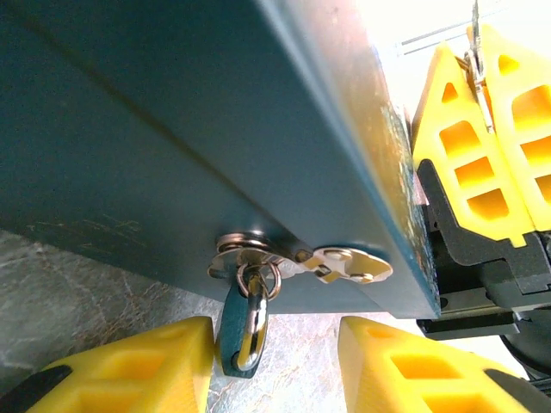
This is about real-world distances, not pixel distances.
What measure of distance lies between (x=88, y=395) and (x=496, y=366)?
0.247ft

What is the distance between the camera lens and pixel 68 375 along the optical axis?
0.203ft

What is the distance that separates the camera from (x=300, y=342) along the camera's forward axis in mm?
186

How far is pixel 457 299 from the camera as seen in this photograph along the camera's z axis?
135mm

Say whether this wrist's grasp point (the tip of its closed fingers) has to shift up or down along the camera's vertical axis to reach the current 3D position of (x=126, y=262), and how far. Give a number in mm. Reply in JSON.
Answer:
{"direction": "up", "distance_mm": 20}

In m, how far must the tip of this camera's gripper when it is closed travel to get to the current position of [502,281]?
0.078

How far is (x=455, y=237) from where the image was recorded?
0.115 metres

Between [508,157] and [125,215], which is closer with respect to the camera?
[125,215]

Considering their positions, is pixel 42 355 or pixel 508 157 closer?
pixel 42 355

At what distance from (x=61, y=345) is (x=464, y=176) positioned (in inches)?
4.86

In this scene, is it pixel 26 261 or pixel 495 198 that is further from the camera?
pixel 495 198

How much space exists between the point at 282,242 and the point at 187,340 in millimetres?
33

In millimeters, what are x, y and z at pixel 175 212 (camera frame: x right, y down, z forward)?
(-17, 1, 60)

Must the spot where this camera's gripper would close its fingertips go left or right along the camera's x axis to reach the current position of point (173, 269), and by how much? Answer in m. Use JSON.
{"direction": "left", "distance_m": 0.028}

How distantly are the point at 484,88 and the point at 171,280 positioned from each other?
0.110m

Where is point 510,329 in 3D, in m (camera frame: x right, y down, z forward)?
(0.089, 0.045, 0.124)

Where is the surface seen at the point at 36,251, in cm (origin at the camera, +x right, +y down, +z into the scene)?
(-5.3, 1.0, 7.5)

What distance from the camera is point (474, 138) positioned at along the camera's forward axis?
10.5cm

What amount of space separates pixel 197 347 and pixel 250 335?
0.013m

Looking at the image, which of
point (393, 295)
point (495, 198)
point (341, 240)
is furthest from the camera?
point (495, 198)

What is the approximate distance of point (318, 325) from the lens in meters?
0.213

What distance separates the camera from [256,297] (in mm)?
76

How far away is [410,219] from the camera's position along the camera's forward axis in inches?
2.82

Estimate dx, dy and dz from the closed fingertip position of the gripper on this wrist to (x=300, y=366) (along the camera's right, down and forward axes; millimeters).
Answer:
(15, 52, 89)

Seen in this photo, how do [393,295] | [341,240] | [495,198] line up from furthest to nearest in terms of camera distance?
[495,198] > [393,295] > [341,240]

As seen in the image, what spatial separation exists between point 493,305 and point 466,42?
0.093 meters

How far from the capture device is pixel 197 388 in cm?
7.9
